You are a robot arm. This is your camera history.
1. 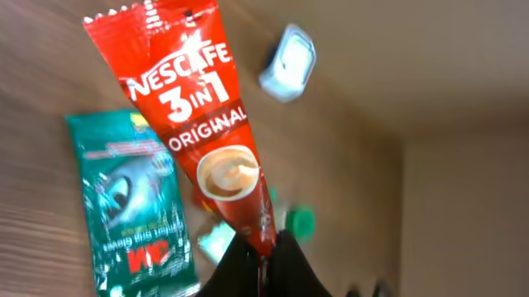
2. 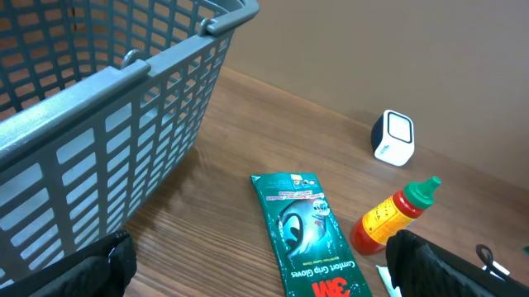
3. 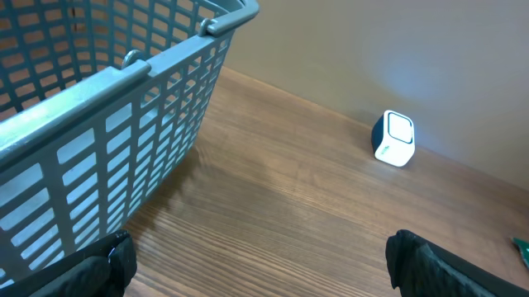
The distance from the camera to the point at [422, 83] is 698 millimetres.
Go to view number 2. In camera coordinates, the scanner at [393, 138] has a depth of 661 millimetres.
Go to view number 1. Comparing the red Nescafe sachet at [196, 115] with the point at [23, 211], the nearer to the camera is the red Nescafe sachet at [196, 115].
